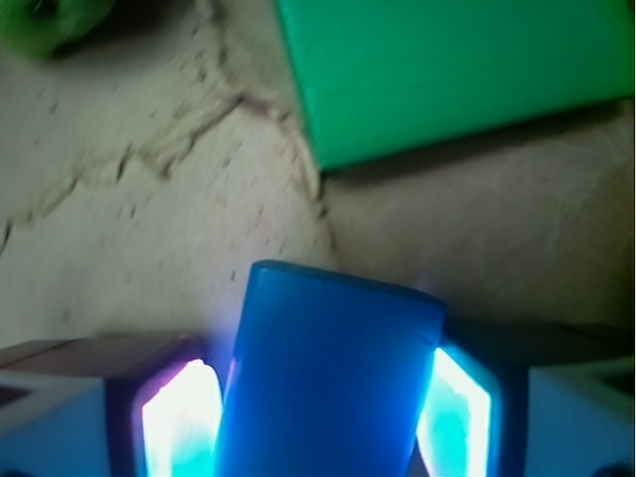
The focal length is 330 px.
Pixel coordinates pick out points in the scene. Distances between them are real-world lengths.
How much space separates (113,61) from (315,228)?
0.064 meters

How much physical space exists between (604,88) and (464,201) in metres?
0.035

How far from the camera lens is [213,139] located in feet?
0.250

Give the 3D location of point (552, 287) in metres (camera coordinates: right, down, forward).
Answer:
(0.060, 0.011, 0.075)

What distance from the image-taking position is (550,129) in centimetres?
7.4

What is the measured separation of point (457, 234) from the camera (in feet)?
0.246

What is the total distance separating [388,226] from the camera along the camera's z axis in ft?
0.247

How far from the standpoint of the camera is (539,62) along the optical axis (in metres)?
0.057

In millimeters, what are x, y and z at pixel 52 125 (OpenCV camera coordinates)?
(-61, -29, 75)

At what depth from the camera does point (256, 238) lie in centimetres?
7.5

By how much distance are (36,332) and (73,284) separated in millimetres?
14

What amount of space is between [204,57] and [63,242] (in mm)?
55

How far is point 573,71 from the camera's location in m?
0.057

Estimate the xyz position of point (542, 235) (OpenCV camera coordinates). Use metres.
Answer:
(0.057, -0.002, 0.075)

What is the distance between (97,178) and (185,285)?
0.108ft

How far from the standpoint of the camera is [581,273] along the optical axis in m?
0.074

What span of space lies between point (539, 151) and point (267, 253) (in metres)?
0.069

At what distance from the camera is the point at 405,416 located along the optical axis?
59 millimetres
